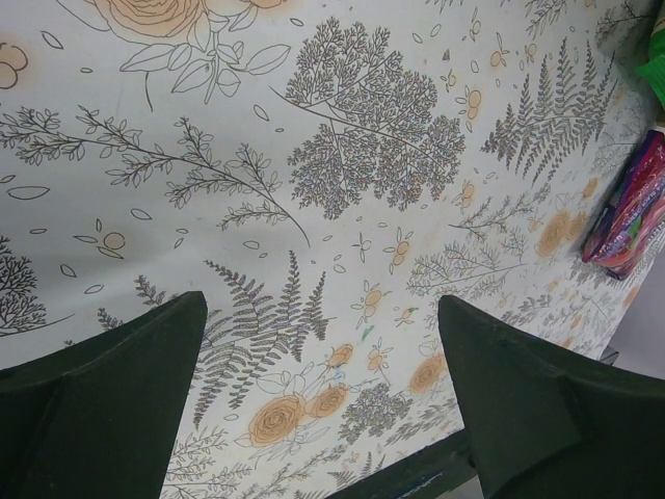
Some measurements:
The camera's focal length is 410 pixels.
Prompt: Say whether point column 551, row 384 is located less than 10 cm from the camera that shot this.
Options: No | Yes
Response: Yes

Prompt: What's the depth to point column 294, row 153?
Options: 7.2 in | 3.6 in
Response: 7.2 in

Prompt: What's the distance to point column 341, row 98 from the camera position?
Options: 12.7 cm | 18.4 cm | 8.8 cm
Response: 18.4 cm

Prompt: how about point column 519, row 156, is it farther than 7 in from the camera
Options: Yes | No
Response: Yes

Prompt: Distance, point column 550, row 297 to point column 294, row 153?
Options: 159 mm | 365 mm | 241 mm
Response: 365 mm

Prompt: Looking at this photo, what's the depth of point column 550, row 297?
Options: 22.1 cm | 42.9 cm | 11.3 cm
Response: 42.9 cm

